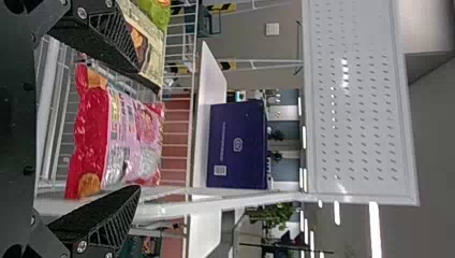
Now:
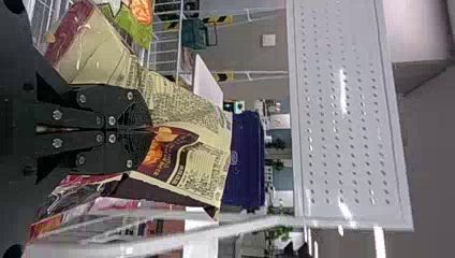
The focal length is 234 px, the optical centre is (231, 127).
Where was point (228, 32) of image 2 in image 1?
[232, 21]
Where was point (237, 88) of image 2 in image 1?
[241, 77]
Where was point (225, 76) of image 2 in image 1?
[228, 65]
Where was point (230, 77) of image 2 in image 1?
[233, 67]
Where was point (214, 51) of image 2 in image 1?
[217, 39]
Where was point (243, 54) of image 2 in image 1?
[247, 42]
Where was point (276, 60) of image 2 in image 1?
[280, 49]
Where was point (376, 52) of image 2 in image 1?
[389, 37]
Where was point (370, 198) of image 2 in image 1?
[379, 175]
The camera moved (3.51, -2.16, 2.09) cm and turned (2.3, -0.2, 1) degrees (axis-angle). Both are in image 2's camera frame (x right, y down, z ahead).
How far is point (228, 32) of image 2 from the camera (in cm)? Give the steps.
Match in image 1: (232, 21)
Lens distortion: small
Corrected for the turn = (232, 21) rotated by (-2.3, 0.2, -1) degrees = (231, 32)
Disparity in x = 231 - 228 = 3 px, too small to triangulate
Estimated depth ≈ 245.4 cm
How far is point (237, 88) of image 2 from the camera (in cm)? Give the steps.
Match in image 1: (241, 77)
Lens distortion: small
Corrected for the turn = (241, 77) rotated by (-2.3, 0.2, -1) degrees = (241, 87)
Disparity in x = 241 - 237 = 4 px, too small to triangulate
Estimated depth ≈ 264.9 cm
